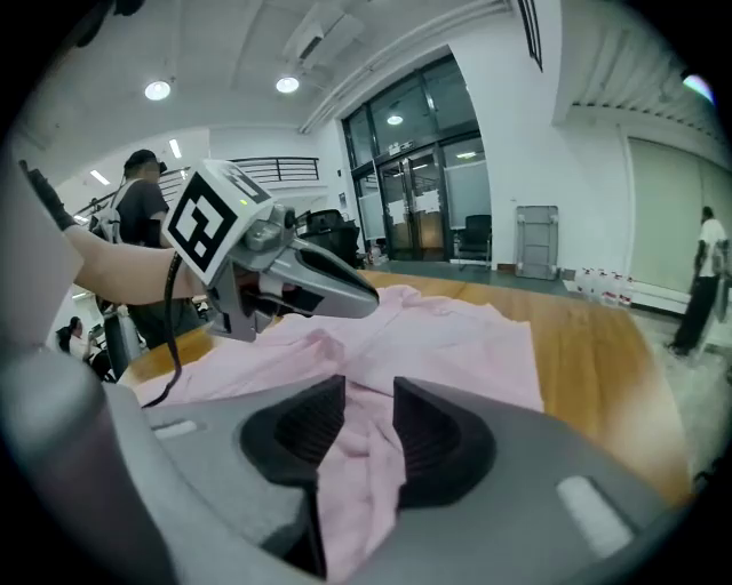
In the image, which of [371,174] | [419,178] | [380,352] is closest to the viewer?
[380,352]

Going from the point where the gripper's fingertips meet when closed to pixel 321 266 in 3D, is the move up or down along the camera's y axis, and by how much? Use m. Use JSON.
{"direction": "up", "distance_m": 0.082}

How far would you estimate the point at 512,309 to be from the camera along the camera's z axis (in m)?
0.286

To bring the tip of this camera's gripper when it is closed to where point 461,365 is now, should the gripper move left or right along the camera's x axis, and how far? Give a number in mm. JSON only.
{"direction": "right", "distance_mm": 129}

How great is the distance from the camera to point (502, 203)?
2.191 m

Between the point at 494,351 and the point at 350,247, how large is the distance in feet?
4.576

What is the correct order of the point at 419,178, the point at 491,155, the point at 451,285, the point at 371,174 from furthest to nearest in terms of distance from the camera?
the point at 371,174
the point at 419,178
the point at 491,155
the point at 451,285

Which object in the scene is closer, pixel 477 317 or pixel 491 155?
pixel 477 317

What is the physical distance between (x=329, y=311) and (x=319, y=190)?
6.071 m

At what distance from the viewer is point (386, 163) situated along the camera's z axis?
367.9cm

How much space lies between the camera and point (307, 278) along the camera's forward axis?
13.4 cm

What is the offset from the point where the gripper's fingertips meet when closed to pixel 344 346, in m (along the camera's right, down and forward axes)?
(-0.029, 0.035, 0.167)

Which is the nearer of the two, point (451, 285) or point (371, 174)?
point (451, 285)

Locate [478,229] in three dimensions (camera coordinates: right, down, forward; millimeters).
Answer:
(2038, -1167, 2728)

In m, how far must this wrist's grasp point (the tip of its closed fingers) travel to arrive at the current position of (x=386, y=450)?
0.091

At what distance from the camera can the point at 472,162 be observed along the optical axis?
2488 millimetres

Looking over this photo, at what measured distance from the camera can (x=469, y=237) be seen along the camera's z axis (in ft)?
9.457

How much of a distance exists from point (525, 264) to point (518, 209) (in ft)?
2.860

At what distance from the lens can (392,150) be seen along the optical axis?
333.2 cm

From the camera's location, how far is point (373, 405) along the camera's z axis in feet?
0.560

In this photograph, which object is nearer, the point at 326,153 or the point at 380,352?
the point at 380,352

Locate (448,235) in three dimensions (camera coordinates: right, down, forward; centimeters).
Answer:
(174.1, -121.2, 337.3)

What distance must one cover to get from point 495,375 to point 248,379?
0.352m

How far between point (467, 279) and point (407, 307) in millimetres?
2738

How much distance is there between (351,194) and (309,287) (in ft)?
17.495

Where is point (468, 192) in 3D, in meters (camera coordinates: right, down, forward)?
(1.966, -1.951, 2.791)

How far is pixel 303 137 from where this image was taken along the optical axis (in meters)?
4.355
